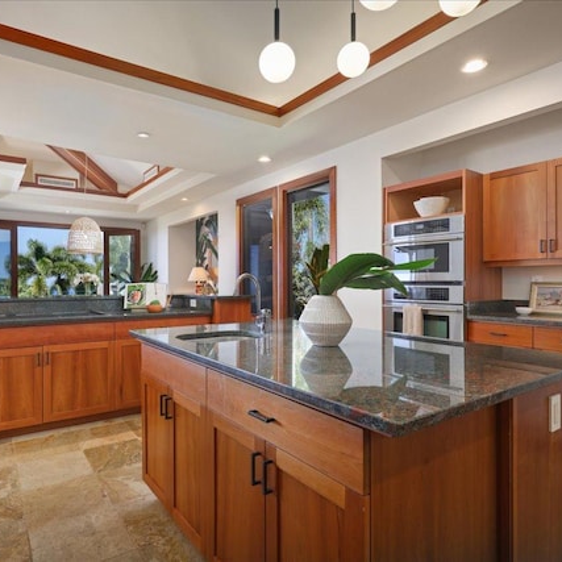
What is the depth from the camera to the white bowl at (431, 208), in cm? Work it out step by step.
Edge pixels: (413, 205), (449, 201)
Real size across the view ≈ 29.9 cm
Apparent size = √((449 - 413)² + (205 - 201)²) = 36 px
Focal length ≈ 410 px
Distance = focal length × real size / apparent size = 410 × 29.9 / 36 = 340.5 cm
